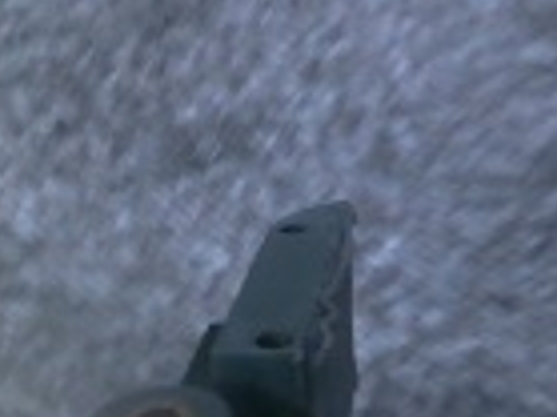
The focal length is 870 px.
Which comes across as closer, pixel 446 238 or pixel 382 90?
pixel 446 238

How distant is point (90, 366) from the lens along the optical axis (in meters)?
0.173

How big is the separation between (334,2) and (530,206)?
0.075m

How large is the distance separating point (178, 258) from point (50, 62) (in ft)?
0.229

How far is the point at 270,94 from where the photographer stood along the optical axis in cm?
20.0

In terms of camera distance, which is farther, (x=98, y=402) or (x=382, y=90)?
(x=382, y=90)

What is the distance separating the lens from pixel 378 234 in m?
0.173

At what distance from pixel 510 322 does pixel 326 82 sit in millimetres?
72

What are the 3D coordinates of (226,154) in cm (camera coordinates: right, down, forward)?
(-1.0, -1.2, 19.4)

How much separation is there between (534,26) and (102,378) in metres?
0.119

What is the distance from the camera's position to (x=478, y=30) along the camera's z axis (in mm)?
196

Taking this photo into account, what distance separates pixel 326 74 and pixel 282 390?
13.5cm

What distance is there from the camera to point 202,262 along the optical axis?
0.180m

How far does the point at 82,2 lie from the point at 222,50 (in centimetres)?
4.4

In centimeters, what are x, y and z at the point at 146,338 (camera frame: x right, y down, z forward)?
(-2.4, 2.5, 17.3)

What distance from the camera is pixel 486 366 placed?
0.153 m

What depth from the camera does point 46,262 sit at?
19.0 centimetres

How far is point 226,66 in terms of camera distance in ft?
0.684

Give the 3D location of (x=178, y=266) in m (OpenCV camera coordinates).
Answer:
(-0.019, 0.012, 0.181)

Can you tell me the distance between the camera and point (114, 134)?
205mm
